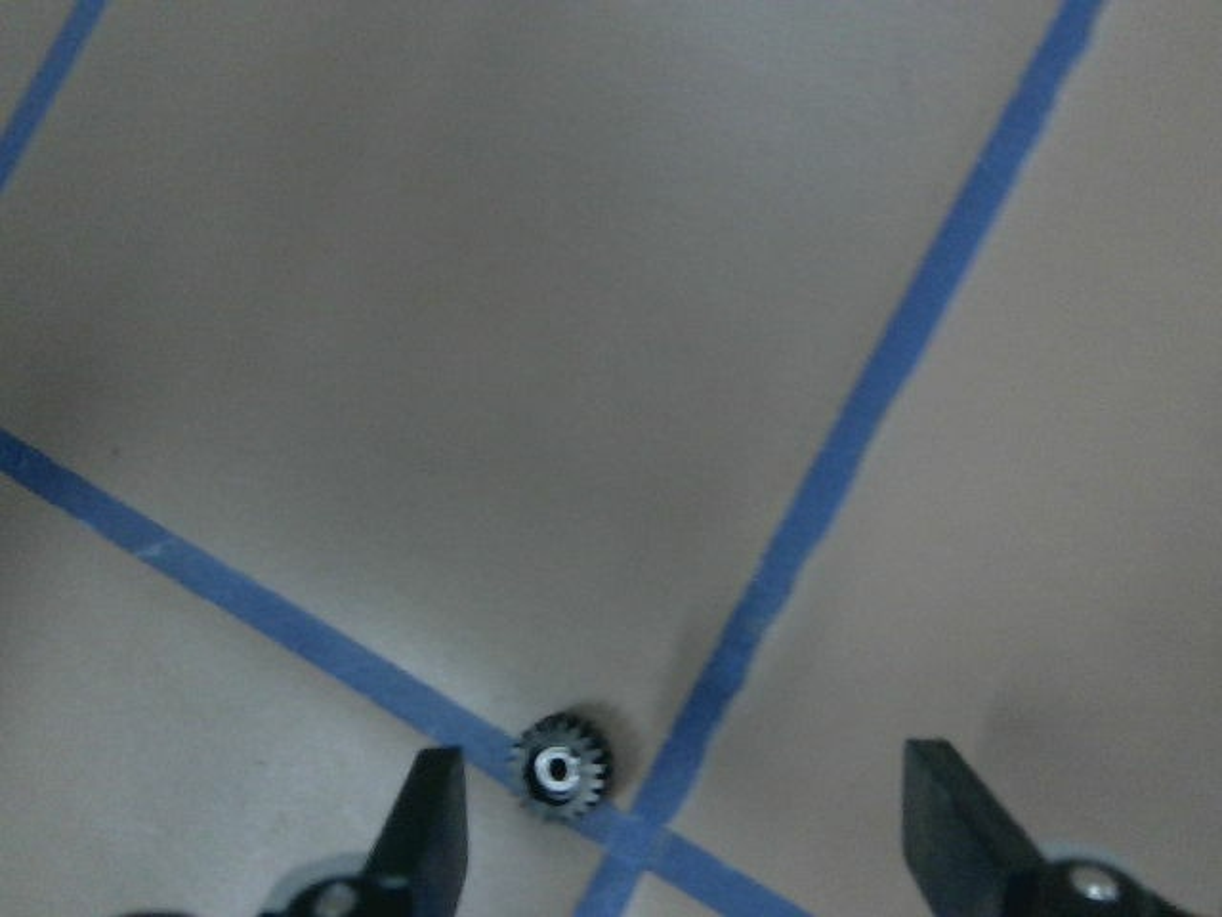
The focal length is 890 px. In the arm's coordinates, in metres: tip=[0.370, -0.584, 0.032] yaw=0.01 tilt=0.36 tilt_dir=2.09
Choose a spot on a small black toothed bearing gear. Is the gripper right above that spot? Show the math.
Small black toothed bearing gear: pixel (562, 755)
Where the gripper would land: (698, 753)
Error right in the image ≈ -0.029 m
Error up in the image ≈ 0.000 m
Image right, in the arm's axes = (cos(yaw), sin(yaw)) = (cos(0.01), sin(0.01)) = (1.000, 0.010)
Image up, in the arm's axes = (-sin(yaw), cos(yaw)) = (-0.010, 1.000)
Move = error right × image right + error up × image up = -0.029 × (1.000, 0.010) + 0.000 × (-0.010, 1.000) = (-0.029, 0.000) m
Goal = tip + move = (0.370, -0.584) + (-0.029, 0.000) = (0.341, -0.584) m
Length of the move = √((-0.029)² + 0.000²) = 0.029 m
Lined up (within 0.02 m)? 0.029 ≥ 0.02, so no
